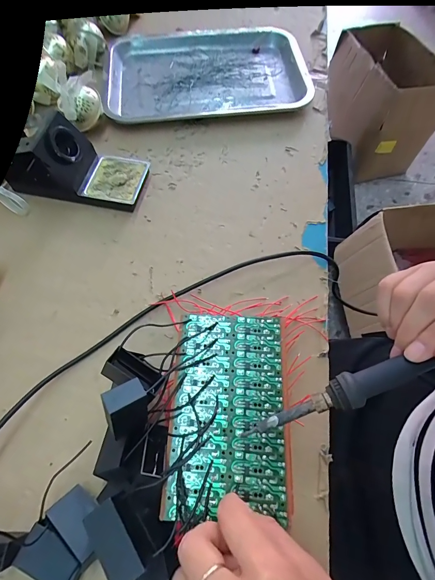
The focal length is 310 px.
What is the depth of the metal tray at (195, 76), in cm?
48.9
